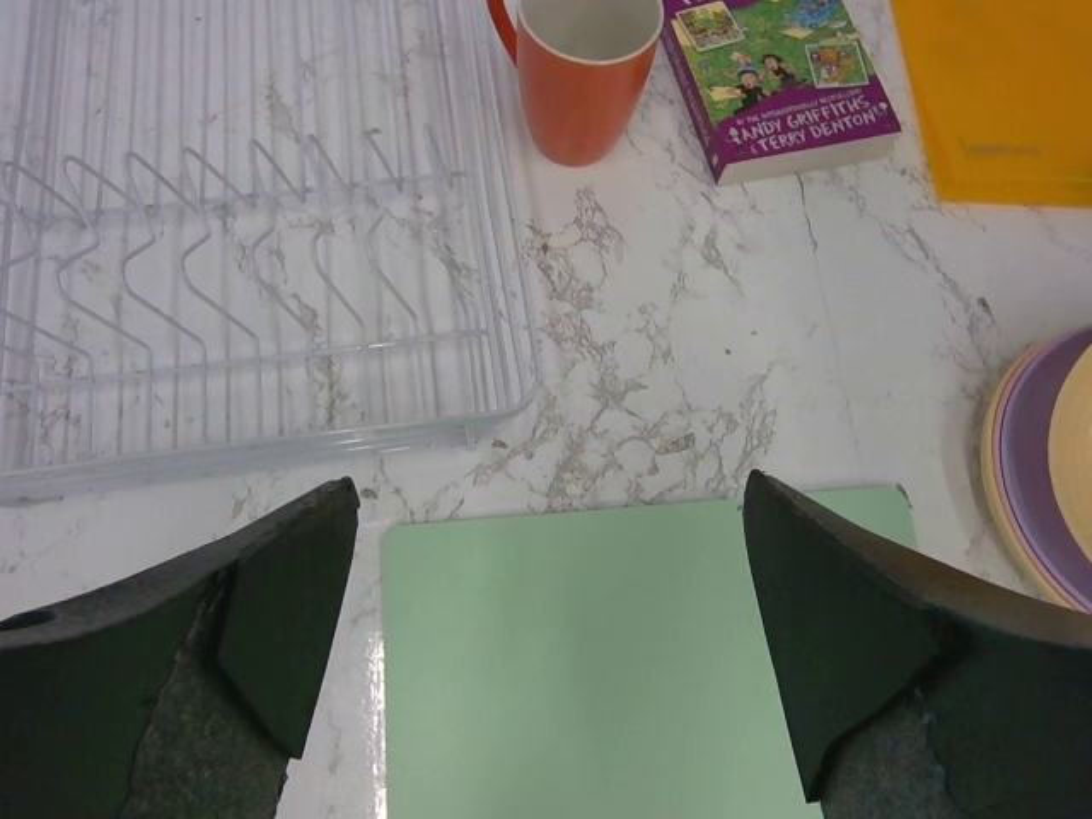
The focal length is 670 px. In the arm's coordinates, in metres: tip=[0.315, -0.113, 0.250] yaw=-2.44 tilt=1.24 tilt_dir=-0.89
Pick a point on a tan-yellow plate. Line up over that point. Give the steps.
Tan-yellow plate: pixel (1063, 439)
Spot straight below the gripper: (523, 594)
Gap right in the image ≈ 0.306 m
Gap up in the image ≈ 0.083 m
Image right, in the arm's axes = (cos(yaw), sin(yaw)) = (cos(-2.44), sin(-2.44)) = (-0.764, -0.645)
Image up, in the arm's axes = (-sin(yaw), cos(yaw)) = (0.645, -0.764)
Move = gap right × image right + gap up × image up = 0.306 × (-0.764, -0.645) + 0.083 × (0.645, -0.764) = (-0.180, -0.261) m
Target = tip + move = (0.315, -0.113) + (-0.180, -0.261) = (0.135, -0.374) m
Distance to move = √((-0.180)² + (-0.261)²) = 0.317 m
Lined up before the move (within 0.02 m)? 0.317 ≥ 0.02, so no
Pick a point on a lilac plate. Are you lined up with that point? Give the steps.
Lilac plate: pixel (1026, 418)
Spot straight below the gripper: (523, 594)
Gap right in the image ≈ 0.288 m
Gap up in the image ≈ 0.096 m
Image right, in the arm's axes = (cos(yaw), sin(yaw)) = (cos(-2.44), sin(-2.44)) = (-0.764, -0.645)
Image up, in the arm's axes = (-sin(yaw), cos(yaw)) = (0.645, -0.764)
Move = gap right × image right + gap up × image up = 0.288 × (-0.764, -0.645) + 0.096 × (0.645, -0.764) = (-0.158, -0.259) m
Target = tip + move = (0.315, -0.113) + (-0.158, -0.259) = (0.157, -0.372) m
Distance to move = √((-0.158)² + (-0.259)²) = 0.303 m
Lined up (within 0.02 m)? 0.303 ≥ 0.02, so no
